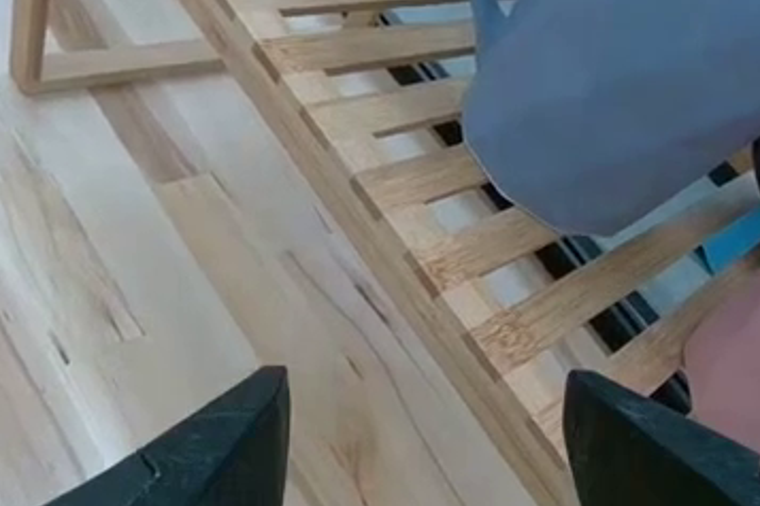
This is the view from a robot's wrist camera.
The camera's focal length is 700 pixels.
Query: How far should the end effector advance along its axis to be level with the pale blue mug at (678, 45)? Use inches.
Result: about 3.3 in
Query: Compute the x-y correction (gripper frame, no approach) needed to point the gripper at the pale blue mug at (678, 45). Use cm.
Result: right: 6.5 cm, up: 5.1 cm
